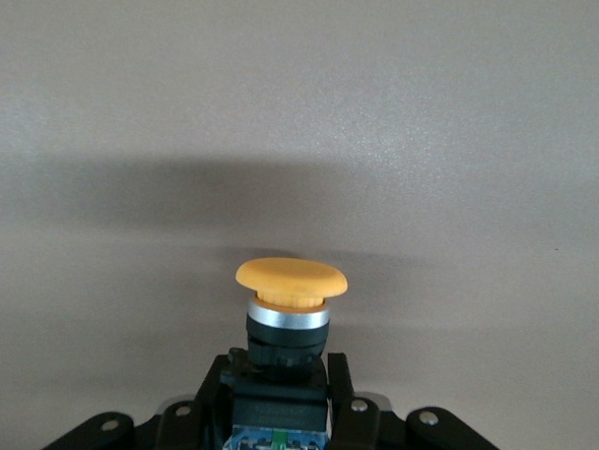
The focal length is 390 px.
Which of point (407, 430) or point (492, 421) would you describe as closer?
point (407, 430)

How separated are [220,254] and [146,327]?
48 millimetres

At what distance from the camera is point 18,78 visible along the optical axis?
16.0 centimetres

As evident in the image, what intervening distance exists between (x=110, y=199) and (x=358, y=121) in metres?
0.110

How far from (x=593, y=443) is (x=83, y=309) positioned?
0.252 metres

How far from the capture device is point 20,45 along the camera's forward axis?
158mm

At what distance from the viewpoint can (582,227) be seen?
0.173m

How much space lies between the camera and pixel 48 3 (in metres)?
0.156

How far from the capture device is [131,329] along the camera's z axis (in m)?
0.176

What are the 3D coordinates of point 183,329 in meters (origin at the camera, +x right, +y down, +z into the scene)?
(-0.052, 0.047, 0.177)

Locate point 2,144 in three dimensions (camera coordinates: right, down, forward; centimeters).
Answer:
(-12.3, -3.3, 16.4)

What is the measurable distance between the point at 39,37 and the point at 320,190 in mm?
128

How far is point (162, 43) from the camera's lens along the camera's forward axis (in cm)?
15.9

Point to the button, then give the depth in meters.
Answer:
(288,293), 0.136 meters

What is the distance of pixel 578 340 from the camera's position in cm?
18.1

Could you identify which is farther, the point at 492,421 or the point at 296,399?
the point at 492,421

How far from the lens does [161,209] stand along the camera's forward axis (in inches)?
6.64
